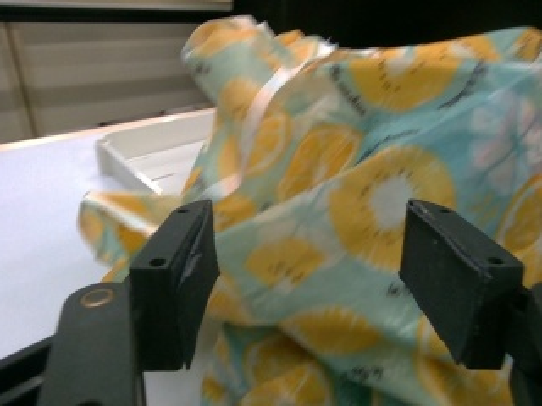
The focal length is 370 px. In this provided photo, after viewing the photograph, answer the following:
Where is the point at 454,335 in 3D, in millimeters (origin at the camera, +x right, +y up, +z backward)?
(39, -28, -77)

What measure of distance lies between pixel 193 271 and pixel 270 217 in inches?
2.60

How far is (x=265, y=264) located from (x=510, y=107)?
109 millimetres

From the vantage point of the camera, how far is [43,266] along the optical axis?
288 mm

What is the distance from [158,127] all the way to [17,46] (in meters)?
1.15

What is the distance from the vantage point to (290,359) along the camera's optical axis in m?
0.16

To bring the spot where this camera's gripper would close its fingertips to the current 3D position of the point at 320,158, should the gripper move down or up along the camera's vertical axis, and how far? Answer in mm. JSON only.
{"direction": "up", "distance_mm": 26}

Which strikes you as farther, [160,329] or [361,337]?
[361,337]

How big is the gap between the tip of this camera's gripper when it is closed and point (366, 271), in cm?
3.9

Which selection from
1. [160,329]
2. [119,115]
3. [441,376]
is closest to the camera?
[160,329]

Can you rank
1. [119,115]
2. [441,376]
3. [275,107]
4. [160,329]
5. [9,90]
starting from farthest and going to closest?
[119,115] → [9,90] → [275,107] → [441,376] → [160,329]

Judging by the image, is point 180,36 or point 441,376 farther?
point 180,36

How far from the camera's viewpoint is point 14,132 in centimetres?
136.3

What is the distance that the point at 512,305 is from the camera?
6.9 centimetres

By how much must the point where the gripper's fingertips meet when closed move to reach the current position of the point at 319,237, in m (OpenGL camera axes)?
(0.008, -0.006, -0.026)

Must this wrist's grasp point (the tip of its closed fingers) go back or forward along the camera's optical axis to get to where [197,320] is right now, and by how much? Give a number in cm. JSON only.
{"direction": "back", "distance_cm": 3.3}

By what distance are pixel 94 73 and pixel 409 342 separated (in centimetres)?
159.0

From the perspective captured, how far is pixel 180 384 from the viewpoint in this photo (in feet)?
0.70

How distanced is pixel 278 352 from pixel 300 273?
1.78 inches

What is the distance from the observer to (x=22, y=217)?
1.102 ft

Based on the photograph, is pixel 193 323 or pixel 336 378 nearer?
pixel 193 323

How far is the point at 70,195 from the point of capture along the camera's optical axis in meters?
0.37

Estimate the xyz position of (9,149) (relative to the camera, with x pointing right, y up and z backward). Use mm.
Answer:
(-313, 64, -439)

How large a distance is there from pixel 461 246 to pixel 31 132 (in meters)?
1.65

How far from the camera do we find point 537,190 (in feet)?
0.46

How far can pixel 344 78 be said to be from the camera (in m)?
0.16

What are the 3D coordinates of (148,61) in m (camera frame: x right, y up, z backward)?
(-0.508, 0.586, -1.521)
